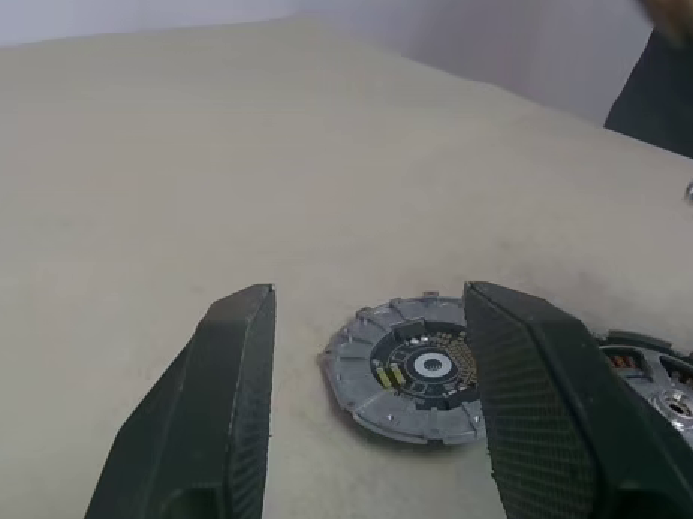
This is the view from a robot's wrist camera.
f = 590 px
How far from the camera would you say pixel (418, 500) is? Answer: Pixel (418, 500) sits about 20.2 cm away.
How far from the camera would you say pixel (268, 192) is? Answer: Pixel (268, 192) sits about 37.2 cm away.
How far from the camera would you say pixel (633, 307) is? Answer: Pixel (633, 307) sits about 32.0 cm away.
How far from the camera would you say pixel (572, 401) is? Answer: Pixel (572, 401) sits about 6.8 cm away.
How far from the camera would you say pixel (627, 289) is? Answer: Pixel (627, 289) sits about 33.4 cm away.
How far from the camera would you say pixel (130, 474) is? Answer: Pixel (130, 474) sits about 6.1 cm away.
